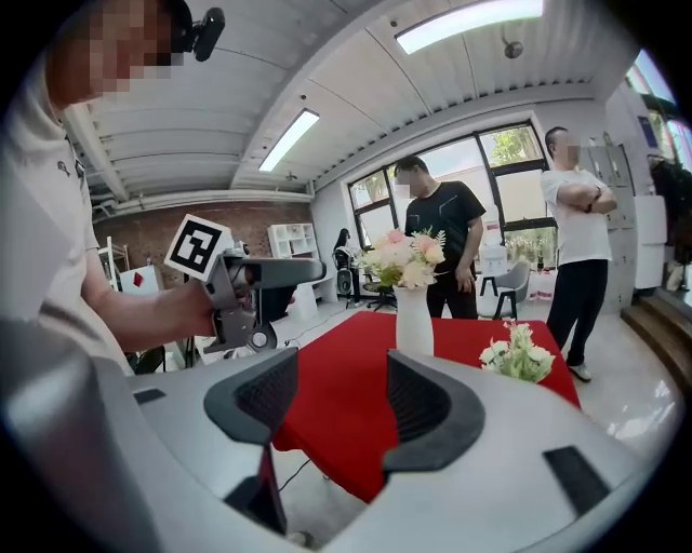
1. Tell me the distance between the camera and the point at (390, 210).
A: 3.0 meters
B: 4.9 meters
A
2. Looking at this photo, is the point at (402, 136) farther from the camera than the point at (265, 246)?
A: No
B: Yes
A
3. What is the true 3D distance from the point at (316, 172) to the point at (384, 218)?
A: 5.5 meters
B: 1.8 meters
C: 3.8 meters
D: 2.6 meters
B
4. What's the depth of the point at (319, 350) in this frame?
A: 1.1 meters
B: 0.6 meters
B
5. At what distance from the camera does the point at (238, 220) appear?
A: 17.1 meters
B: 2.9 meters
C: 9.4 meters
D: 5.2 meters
B
